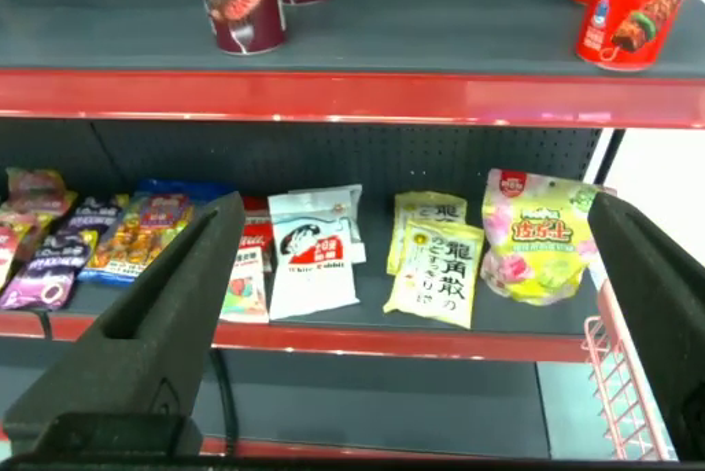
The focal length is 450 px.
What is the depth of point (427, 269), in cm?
71.5
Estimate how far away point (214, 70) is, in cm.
38.1
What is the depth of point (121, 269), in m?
0.722
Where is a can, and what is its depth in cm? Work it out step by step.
Location: (632, 8)
Edges: (589, 3), (670, 30)
Apparent size = √((670 - 589)² + (30 - 3)²) = 85 px
Real size ≈ 6.5 cm
Depth = focal length · real size / apparent size = 450 · 6.5 / 85 = 34.4 cm
